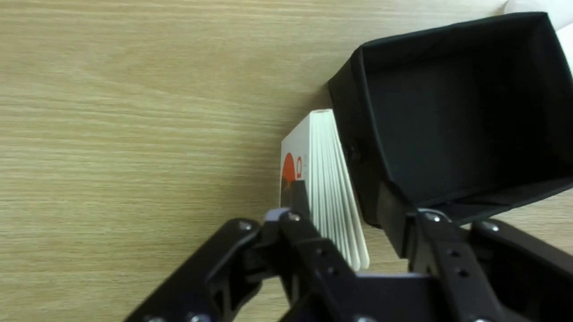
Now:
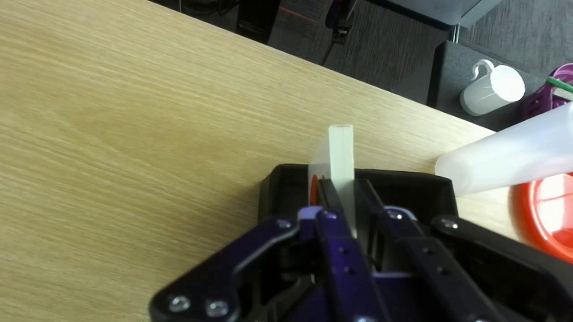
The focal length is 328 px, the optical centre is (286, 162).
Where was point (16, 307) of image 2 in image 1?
[130, 275]
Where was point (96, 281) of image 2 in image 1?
[195, 230]
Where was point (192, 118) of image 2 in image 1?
[229, 34]
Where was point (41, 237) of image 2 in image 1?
[124, 202]
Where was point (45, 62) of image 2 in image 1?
[47, 15]
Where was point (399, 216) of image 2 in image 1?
on the gripper
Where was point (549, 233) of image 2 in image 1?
out of view
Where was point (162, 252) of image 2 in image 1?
[250, 184]
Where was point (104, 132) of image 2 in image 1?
[142, 76]
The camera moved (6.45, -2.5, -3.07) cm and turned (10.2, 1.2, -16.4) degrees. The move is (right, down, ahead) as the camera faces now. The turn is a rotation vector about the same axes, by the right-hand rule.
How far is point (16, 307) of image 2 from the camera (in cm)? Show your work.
Same point in image 1: (130, 275)
Lens distortion: small
Corrected for the turn = (130, 275) rotated by (-10.2, -1.2, 16.4) degrees = (74, 290)
Disparity in x = 74 - 16 = 58 px
Pixels from centre = 74 - 286 = -212 px
Depth = (focal length · move right - pixels from centre · move ahead) / disparity = (328 · 6.45 - (-212) · (-3.07)) / 58 = (2115.6 - 650.84) / 58 = 1464.76 / 58 = 25.3 cm
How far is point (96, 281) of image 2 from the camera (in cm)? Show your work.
Same point in image 1: (195, 230)
Lens distortion: small
Corrected for the turn = (195, 230) rotated by (-10.2, -1.2, 16.4) degrees = (158, 262)
Disparity in x = 158 - 96 = 62 px
Pixels from centre = 158 - 286 = -128 px
Depth = (focal length · move right - pixels from centre · move ahead) / disparity = (328 · 6.45 - (-128) · (-3.07)) / 62 = (2115.6 - 392.96) / 62 = 1722.64 / 62 = 27.8 cm
